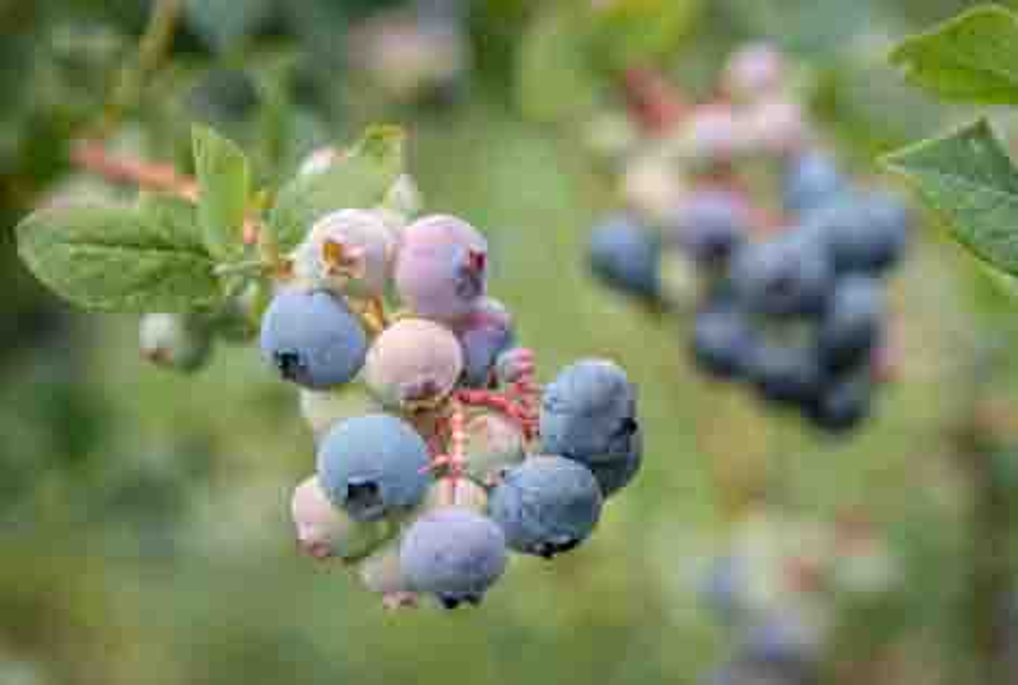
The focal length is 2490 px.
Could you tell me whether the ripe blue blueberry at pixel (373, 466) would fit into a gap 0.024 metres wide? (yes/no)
yes

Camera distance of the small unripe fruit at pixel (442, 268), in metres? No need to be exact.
Approximately 0.31 metres.

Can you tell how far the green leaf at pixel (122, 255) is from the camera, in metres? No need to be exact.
Roughly 0.34 metres.

